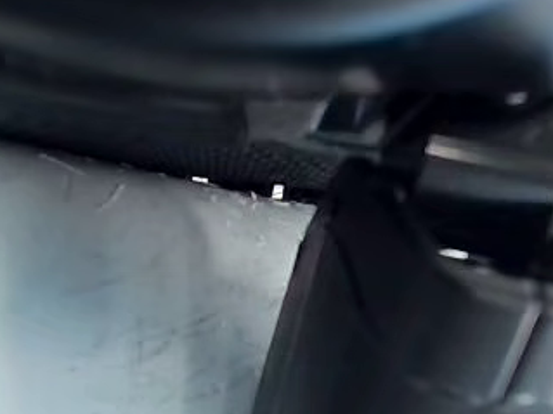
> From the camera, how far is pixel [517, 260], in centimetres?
Approx. 6.0 cm
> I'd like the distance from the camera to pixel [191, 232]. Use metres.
Approx. 0.092 m
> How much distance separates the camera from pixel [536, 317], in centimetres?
Approx. 5.1 cm
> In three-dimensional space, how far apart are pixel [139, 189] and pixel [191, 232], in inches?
Approx. 0.5 in
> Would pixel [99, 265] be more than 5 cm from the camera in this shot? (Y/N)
Y
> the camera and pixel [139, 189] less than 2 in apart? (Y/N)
N
